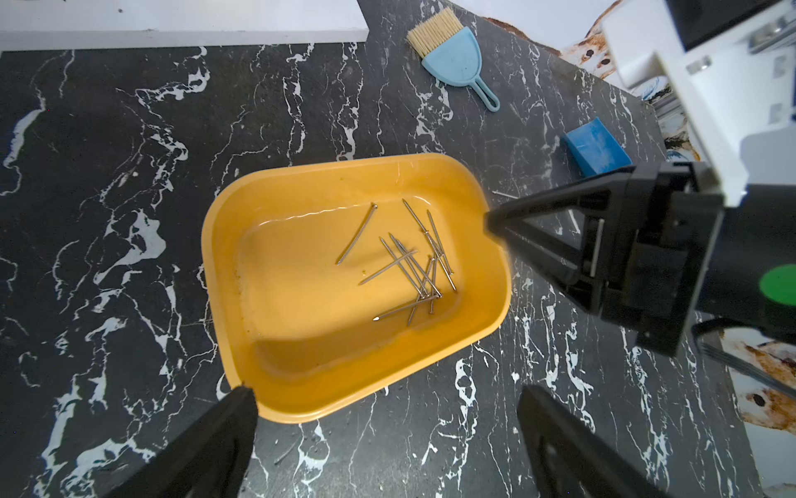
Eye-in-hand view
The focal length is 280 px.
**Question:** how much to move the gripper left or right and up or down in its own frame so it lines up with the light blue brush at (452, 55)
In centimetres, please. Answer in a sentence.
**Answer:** The alignment correction needed for the light blue brush at (452, 55) in gripper coordinates is 9.1 centimetres right and 13.2 centimetres up.

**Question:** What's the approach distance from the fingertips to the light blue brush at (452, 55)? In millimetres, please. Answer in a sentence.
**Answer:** In the pointing direction, the distance still to close between the jaws and the light blue brush at (452, 55) is 406 millimetres.

